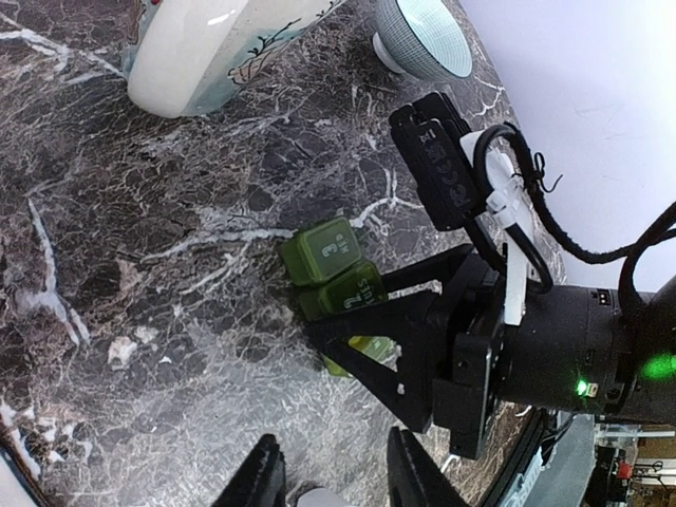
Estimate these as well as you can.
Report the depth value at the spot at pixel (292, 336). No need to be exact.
around 8 in
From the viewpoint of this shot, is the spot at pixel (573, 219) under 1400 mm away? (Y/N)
Y
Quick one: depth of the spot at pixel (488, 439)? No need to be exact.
around 13 in
